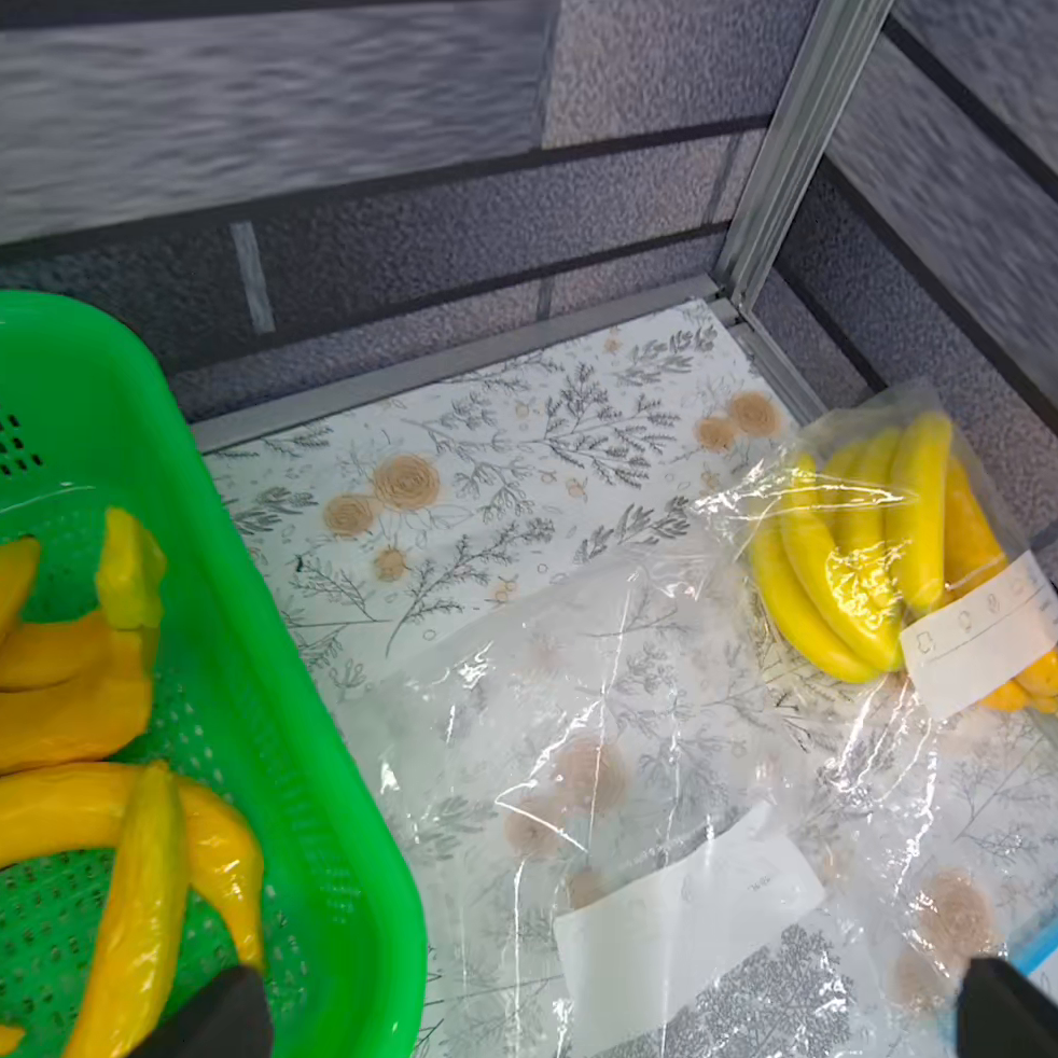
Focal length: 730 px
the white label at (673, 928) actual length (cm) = 14.3
